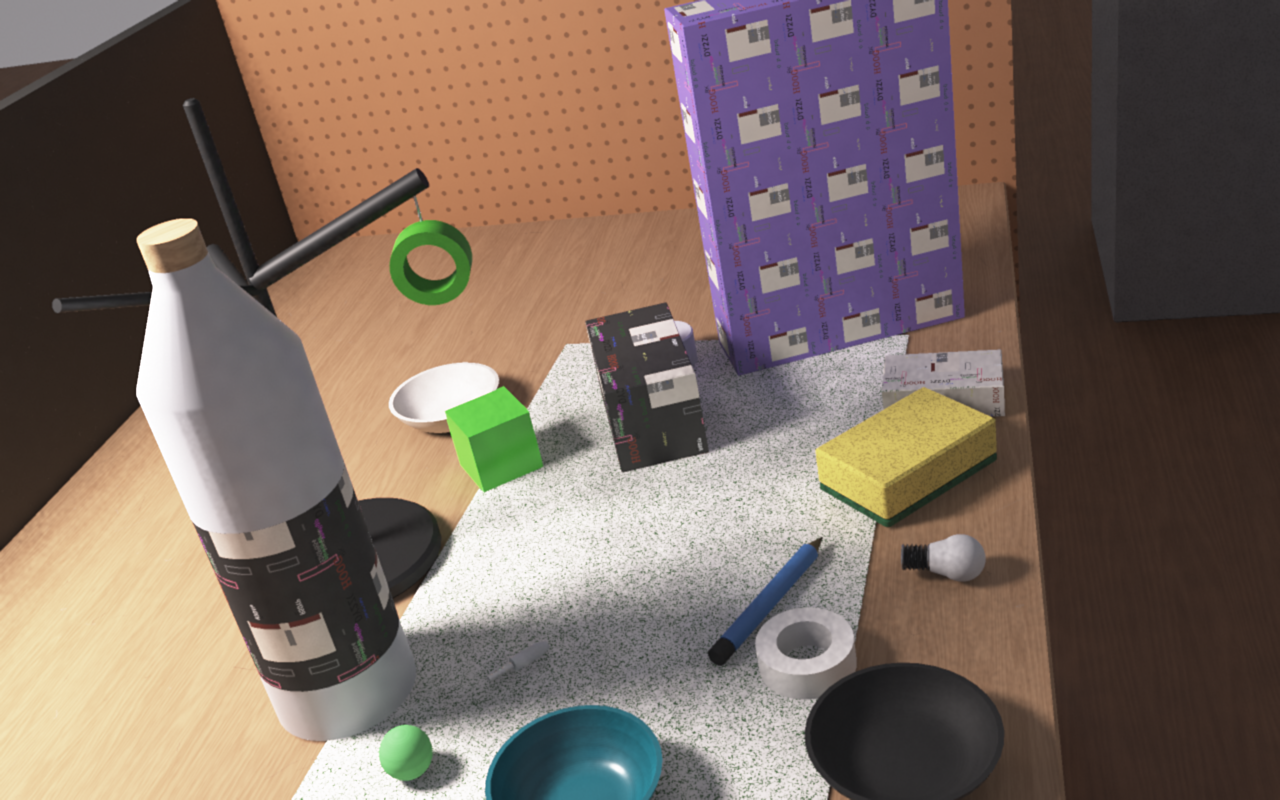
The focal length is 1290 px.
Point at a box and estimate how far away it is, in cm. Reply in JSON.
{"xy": [948, 378], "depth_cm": 93.5}
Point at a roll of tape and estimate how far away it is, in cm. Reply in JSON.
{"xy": [423, 286], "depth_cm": 79.5}
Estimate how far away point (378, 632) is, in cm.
75.3
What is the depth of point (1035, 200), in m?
2.837
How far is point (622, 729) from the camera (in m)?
0.700
